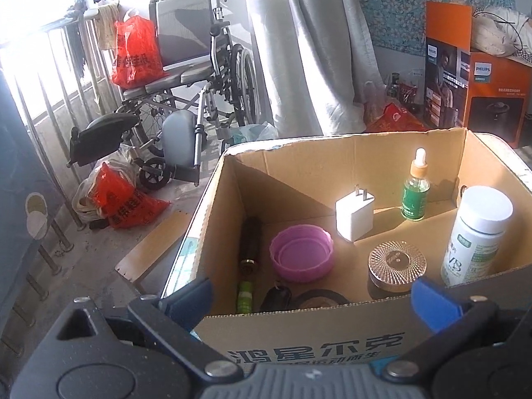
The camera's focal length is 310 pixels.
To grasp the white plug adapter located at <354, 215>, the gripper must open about 4.9 cm.
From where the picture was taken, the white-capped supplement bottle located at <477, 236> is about 25.7 cm away.
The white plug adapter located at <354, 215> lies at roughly 36.9 cm from the camera.
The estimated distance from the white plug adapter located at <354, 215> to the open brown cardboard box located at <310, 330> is 18.1 cm.
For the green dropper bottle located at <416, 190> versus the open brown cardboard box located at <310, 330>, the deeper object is the green dropper bottle.
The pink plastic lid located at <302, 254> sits 37.3 cm from the camera.
